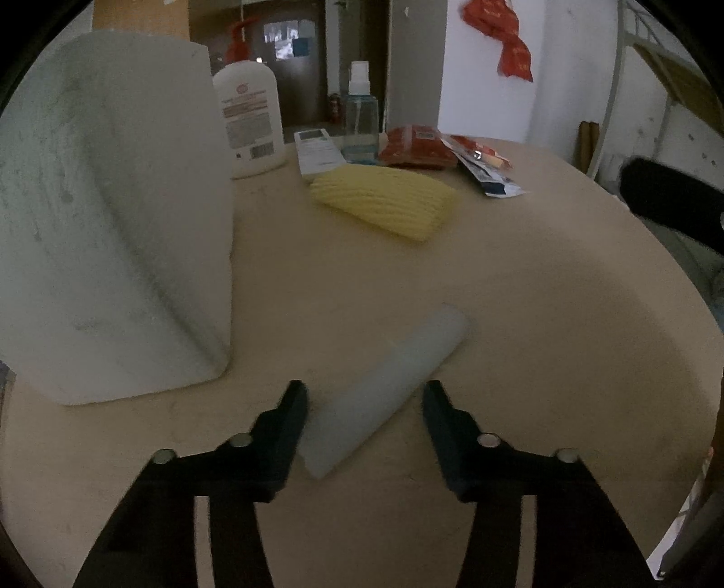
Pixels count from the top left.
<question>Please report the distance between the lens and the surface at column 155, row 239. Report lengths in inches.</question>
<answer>approx. 2.9 inches</answer>
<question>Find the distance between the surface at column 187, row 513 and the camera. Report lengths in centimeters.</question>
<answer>approx. 4.5 centimeters</answer>
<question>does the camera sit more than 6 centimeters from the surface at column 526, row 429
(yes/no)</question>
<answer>yes</answer>
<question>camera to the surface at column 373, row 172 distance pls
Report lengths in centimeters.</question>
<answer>approx. 22.2 centimeters</answer>
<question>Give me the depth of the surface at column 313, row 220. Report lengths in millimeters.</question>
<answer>approx. 218 millimeters</answer>
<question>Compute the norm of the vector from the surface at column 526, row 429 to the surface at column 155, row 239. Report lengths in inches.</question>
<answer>approx. 7.0 inches</answer>
